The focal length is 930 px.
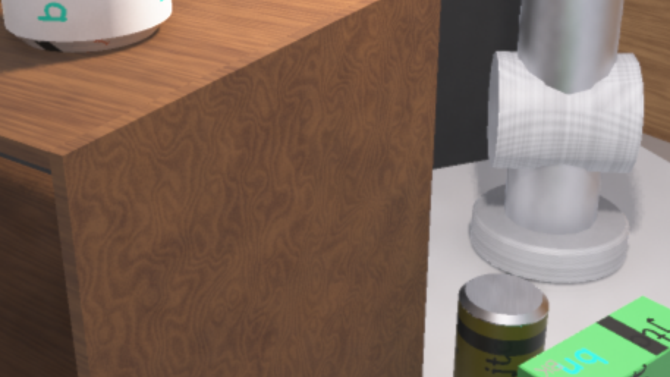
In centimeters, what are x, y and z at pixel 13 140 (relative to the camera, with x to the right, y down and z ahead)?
(-8.9, -1.3, 24.9)

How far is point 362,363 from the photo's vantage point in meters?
0.438

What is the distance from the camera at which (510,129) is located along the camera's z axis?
2.626 ft

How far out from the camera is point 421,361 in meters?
0.502

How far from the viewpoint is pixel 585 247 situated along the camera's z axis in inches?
32.97

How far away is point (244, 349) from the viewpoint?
34.4 cm

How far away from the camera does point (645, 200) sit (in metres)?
0.989

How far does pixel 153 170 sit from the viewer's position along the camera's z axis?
27.3cm

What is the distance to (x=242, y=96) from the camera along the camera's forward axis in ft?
0.993

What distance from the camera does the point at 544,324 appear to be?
582 millimetres
